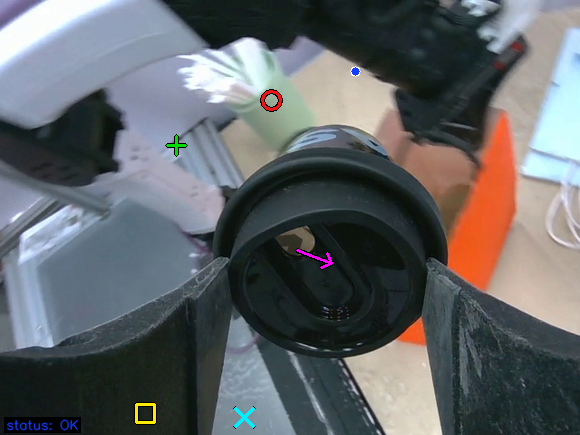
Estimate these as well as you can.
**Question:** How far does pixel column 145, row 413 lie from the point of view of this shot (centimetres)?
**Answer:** 7.5 cm.

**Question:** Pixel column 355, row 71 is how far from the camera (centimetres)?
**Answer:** 73.9 cm.

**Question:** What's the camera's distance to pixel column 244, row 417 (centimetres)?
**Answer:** 61.5 cm.

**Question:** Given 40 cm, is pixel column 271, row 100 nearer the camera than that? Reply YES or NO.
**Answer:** NO.

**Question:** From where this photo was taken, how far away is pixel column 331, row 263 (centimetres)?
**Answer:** 14.3 cm.

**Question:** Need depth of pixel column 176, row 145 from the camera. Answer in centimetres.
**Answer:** 86.6 cm.

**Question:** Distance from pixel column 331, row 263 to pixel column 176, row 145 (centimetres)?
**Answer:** 78.4 cm.

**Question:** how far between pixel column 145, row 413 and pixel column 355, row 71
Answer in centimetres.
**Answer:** 75.0 cm.

